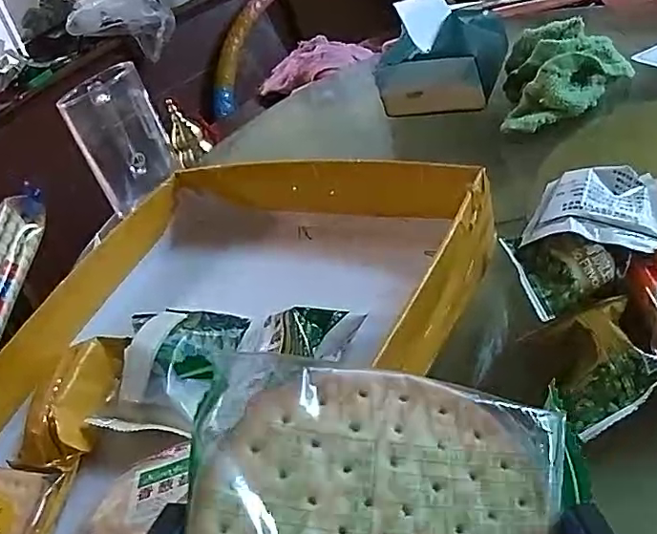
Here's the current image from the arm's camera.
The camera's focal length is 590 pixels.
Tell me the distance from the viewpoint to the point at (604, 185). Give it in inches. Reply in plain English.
Seen from the camera, the point at (604, 185) lies at a depth of 10.5 in.
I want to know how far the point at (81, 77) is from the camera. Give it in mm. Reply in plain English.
From the viewpoint of this photo, the point at (81, 77) is 1202 mm away.
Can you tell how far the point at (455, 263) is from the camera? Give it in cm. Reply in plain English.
Seen from the camera, the point at (455, 263) lies at a depth of 24.8 cm.
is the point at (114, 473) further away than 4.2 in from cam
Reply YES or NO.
YES
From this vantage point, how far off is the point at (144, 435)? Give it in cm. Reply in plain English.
The range from the camera to the point at (144, 435) is 25.8 cm.
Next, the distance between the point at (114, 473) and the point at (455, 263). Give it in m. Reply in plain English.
Going straight from the point at (114, 473) to the point at (455, 263) covers 0.184 m.
